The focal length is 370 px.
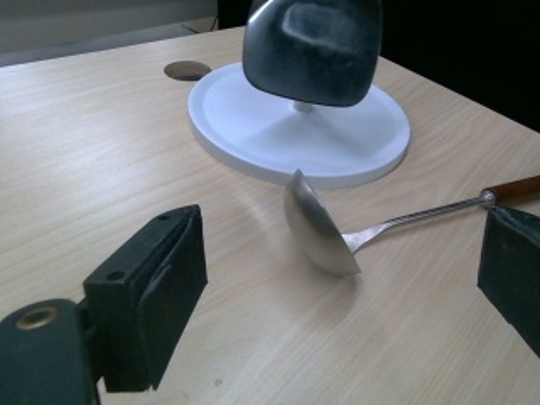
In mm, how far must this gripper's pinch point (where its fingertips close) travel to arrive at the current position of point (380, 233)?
152

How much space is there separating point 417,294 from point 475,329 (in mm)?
37

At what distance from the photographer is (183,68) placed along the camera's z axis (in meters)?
0.401

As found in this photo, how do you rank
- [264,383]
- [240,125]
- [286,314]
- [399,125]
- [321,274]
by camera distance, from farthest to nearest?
[399,125] > [240,125] > [321,274] > [286,314] > [264,383]

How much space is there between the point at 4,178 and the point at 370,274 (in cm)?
25.1

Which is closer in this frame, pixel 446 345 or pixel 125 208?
pixel 446 345

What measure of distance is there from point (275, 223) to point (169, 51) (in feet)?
0.937

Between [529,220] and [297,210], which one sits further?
[297,210]

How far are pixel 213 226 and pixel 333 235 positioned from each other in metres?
0.091

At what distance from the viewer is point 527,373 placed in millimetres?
185

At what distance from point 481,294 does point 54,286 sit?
0.250m

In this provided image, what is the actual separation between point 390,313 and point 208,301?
104mm

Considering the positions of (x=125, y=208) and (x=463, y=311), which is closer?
(x=463, y=311)

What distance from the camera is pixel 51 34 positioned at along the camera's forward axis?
1.285 metres

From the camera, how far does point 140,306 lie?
0.068m

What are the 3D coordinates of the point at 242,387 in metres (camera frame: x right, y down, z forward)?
(-0.013, 0.087, 0.173)

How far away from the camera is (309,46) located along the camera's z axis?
0.249m

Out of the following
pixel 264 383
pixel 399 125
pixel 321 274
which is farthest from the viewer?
pixel 399 125

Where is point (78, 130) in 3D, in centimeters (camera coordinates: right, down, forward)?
(-15.2, -5.7, 30.6)

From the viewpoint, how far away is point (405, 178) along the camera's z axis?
29.9cm

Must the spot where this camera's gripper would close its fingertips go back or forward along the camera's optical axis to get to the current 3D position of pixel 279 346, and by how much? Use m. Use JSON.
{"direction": "forward", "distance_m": 0.078}

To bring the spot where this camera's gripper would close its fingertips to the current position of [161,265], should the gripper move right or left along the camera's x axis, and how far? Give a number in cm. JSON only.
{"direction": "left", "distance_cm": 4.3}

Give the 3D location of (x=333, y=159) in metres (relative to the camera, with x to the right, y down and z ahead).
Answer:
(0.051, -0.035, 0.291)

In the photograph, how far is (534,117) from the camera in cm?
73.5

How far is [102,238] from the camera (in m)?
0.231

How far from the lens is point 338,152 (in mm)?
299

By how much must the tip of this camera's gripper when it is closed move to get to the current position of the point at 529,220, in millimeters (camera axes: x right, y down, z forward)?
(38, -2, -34)
